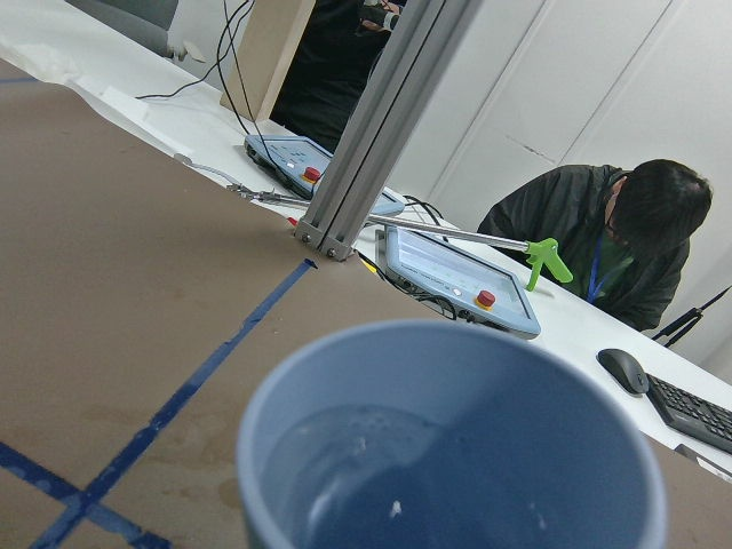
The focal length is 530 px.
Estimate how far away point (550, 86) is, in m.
2.21
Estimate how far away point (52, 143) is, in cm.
52.6
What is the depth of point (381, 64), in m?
0.51
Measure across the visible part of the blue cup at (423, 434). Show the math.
Actual size: about 13.4 cm
Endpoints: (239, 434), (639, 434)
Size in pixels = 639 - 239 = 400 px
